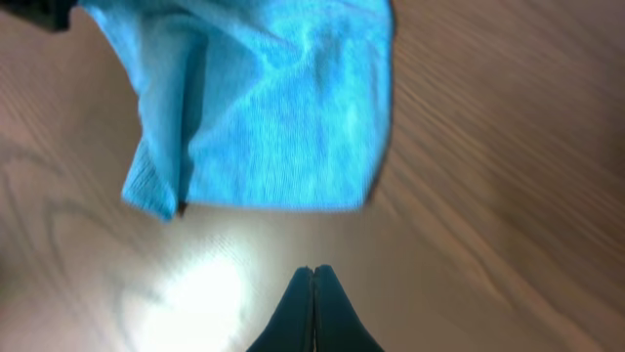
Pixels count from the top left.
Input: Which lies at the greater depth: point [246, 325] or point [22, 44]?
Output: point [22, 44]
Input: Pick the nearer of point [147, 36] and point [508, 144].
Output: point [508, 144]
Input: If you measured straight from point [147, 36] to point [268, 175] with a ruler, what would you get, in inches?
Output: 6.9
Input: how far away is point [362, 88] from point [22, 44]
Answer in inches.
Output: 15.1
